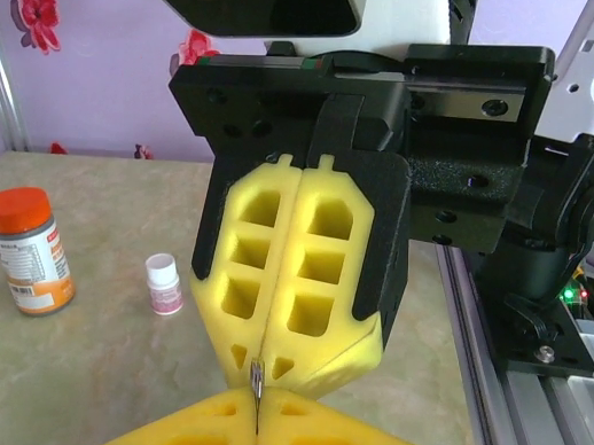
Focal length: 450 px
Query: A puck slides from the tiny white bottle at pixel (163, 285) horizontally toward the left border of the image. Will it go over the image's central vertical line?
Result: no
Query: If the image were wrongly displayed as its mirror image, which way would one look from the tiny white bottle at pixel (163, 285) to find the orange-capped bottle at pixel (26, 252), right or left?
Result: right
